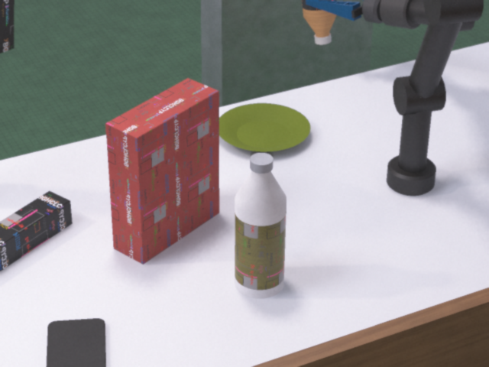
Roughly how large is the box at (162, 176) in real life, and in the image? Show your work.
Physical span ≈ 22.7 cm
Opposite edges: (162, 92), (162, 251)
Span in the image = 251 - 92 = 159 px
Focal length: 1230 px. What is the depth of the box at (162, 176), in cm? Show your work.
Depth = focal length * physical span / span in the image = 1230 * 22.7 / 159 = 175.6 cm
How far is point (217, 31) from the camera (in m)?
3.24
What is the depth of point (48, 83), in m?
4.04
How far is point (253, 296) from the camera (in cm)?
167.2
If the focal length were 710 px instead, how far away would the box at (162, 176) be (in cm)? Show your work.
Depth = focal length * physical span / span in the image = 710 * 22.7 / 159 = 101.4 cm
